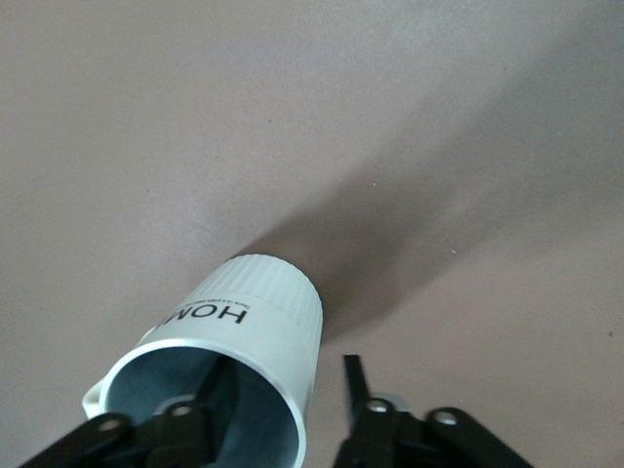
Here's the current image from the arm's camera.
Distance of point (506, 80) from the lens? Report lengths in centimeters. About 17.7 cm
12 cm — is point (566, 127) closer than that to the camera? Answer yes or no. No
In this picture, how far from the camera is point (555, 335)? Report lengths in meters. About 0.212 m
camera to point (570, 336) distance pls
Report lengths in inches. About 8.3 in
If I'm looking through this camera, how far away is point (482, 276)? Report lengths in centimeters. About 20.7 cm
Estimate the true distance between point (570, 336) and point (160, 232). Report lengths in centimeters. About 24.4 cm
